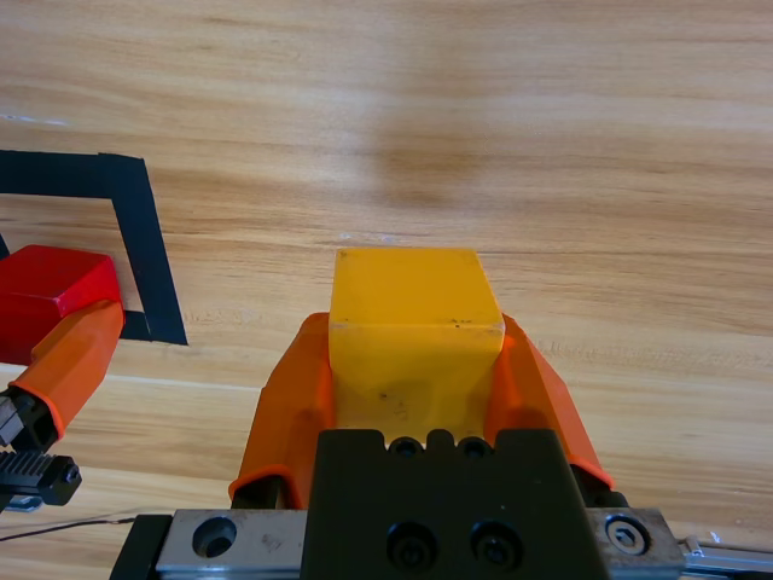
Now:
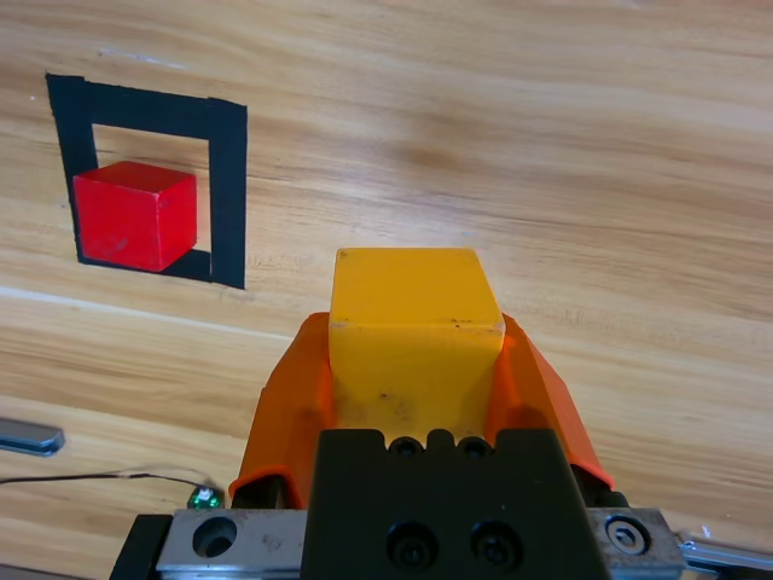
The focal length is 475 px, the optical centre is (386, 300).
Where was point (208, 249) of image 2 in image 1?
[140, 309]
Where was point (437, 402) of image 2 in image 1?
moved
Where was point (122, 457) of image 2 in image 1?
[109, 503]
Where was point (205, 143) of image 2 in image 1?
[108, 202]
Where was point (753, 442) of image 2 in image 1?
[762, 454]
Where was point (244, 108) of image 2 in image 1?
[141, 160]
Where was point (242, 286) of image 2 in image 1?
[184, 342]
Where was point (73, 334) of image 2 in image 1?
hidden
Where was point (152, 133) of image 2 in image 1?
[49, 197]
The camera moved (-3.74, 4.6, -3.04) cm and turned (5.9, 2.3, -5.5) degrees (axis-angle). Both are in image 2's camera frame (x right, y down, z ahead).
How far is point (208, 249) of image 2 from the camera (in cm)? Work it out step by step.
Same point in image 1: (140, 309)
Lens distortion: small
Without the rotation = (140, 309) rotated by (-5.9, -2.3, 5.5) degrees = (112, 334)
Shift in x = 112 − 208 = -96 px
Pixels from centre = 112 − 386 = -274 px
Depth = (focal length × move right − pixels from centre × move ahead) / shift = (475 × (-3.74) − (-274) × (-3.04)) / (-96) = (-1776.5 − 832.96) / (-96) = -2609.46 / (-96) = 27.2 cm
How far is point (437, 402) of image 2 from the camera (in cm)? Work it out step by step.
Same point in image 1: it moved, so can't triangulate
Depth by eye ≈ 12.2 cm
